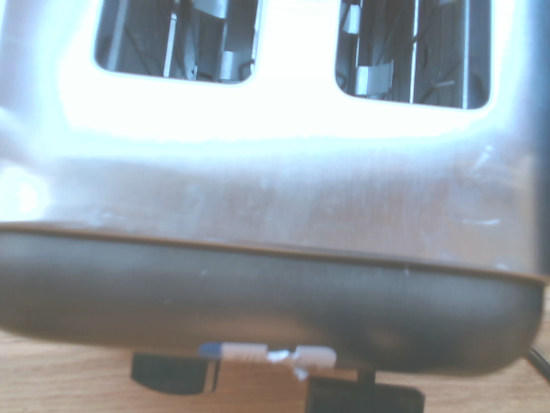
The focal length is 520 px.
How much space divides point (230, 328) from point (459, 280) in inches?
2.07

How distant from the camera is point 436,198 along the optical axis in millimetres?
120

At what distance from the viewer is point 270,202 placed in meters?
0.117

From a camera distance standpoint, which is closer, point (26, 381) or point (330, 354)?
point (330, 354)

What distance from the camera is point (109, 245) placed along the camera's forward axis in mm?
116

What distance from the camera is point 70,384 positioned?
0.917 feet

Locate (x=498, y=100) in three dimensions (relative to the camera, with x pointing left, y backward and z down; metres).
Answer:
(-0.053, -0.125, -0.024)

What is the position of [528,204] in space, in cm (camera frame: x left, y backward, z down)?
(-5.8, -12.1, 0.1)

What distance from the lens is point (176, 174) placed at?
11.8 centimetres

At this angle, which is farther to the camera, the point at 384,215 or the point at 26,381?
the point at 26,381

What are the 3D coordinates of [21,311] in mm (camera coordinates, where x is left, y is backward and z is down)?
(58, -121, 25)

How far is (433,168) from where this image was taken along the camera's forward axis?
4.76 inches

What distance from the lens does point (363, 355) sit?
0.123m

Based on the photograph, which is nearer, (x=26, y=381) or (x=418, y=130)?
(x=418, y=130)

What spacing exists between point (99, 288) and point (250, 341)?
0.036 metres

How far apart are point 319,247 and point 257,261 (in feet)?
0.046

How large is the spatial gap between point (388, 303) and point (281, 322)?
2.4 cm

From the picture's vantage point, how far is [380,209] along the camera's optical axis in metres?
0.118

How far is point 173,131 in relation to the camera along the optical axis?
4.70 inches

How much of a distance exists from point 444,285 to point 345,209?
28 mm

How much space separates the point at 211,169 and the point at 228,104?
0.62 inches
